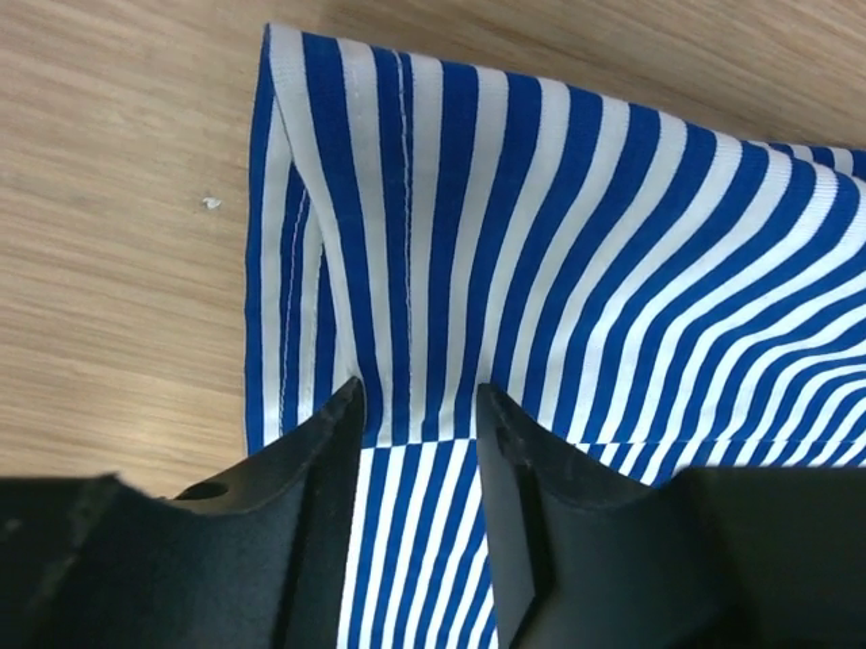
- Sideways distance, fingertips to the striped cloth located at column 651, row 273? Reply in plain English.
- For the fingers to line up with the striped cloth located at column 651, row 273, the hand should shift 0.06 metres to the right.
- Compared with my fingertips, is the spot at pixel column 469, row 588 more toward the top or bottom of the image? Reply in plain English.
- The spot at pixel column 469, row 588 is closer to the bottom edge than the fingertips.
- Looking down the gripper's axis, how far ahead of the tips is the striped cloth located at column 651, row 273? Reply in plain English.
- Along the tool axis, the striped cloth located at column 651, row 273 sits beyond the tool tip by 0.01 metres.
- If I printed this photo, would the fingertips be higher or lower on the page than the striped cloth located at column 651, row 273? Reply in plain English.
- In the photo, the fingertips appear lower than the striped cloth located at column 651, row 273.
